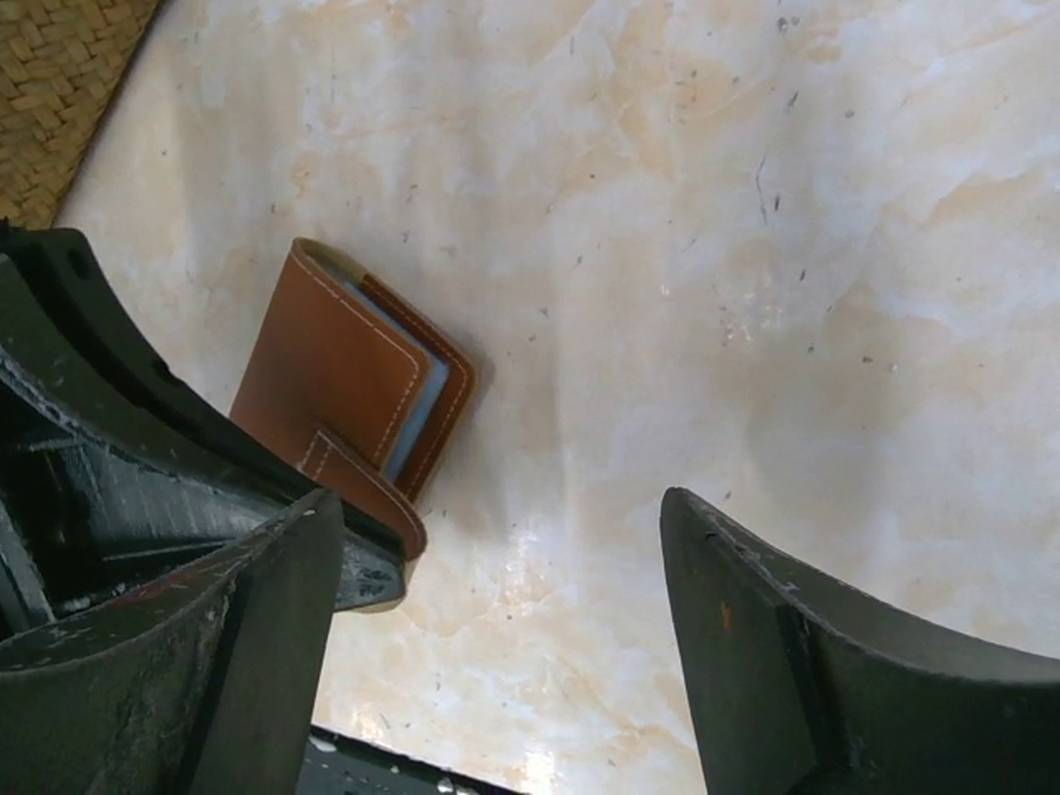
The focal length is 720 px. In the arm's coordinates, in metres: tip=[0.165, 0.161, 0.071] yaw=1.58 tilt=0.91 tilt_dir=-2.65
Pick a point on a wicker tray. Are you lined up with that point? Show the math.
Wicker tray: at (10, 123)
Where the gripper would land if lowered straight down: (617, 457)
Error right in the image: about -0.225 m
Error up in the image: about 0.111 m
Image right, in the arm's axes = (cos(yaw), sin(yaw)) = (cos(1.58), sin(1.58)) = (-0.009, 1.000)
Image up, in the arm's axes = (-sin(yaw), cos(yaw)) = (-1.000, -0.009)
Move = error right * image right + error up * image up = -0.225 * (-0.009, 1.000) + 0.111 * (-1.000, -0.009) = (-0.109, -0.226) m
Target = tip + move = (0.165, 0.161) + (-0.109, -0.226) = (0.056, -0.065) m
Distance to move = sqrt((-0.109)^2 + (-0.226)^2) = 0.251 m
Lined up (within 0.02 m)? 0.251 >= 0.02, so no
